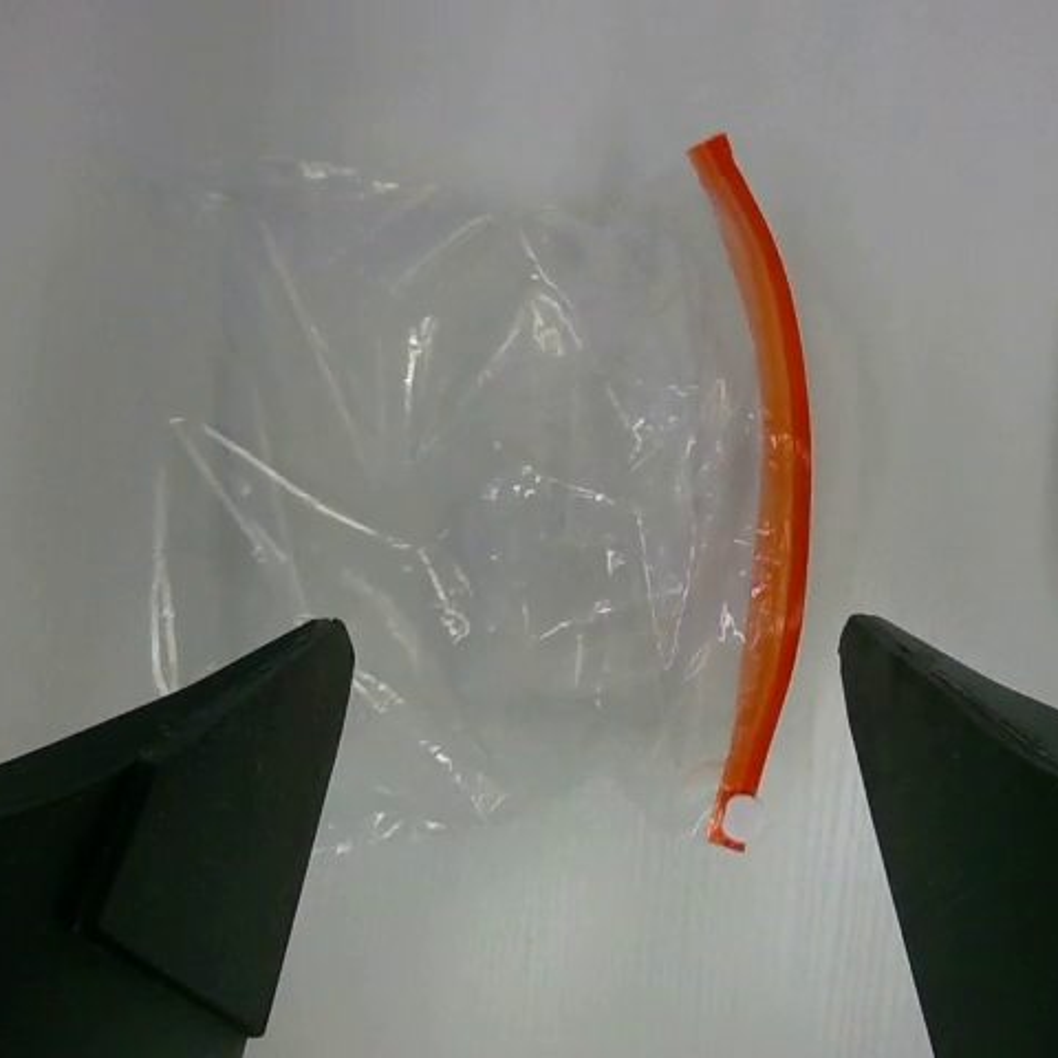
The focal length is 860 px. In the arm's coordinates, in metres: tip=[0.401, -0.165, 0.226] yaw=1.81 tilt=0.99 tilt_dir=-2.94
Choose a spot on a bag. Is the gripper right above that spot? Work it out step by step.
Bag: at (490, 508)
Spot straight below the gripper: (574, 634)
Error right in the picture ≈ -0.034 m
Error up in the picture ≈ 0.052 m
Picture right, in the arm's axes = (cos(yaw), sin(yaw)) = (cos(1.81), sin(1.81)) = (-0.237, 0.972)
Picture up, in the arm's axes = (-sin(yaw), cos(yaw)) = (-0.972, -0.237)
Move = error right * picture right + error up * picture up = -0.034 * (-0.237, 0.972) + 0.052 * (-0.972, -0.237) = (-0.042, -0.045) m
New position = tip + move = (0.401, -0.165) + (-0.042, -0.045) = (0.359, -0.210) m
Distance to move = sqrt((-0.042)^2 + (-0.045)^2) = 0.062 m
Lined up (within 0.02 m)? 0.062 >= 0.02, so no
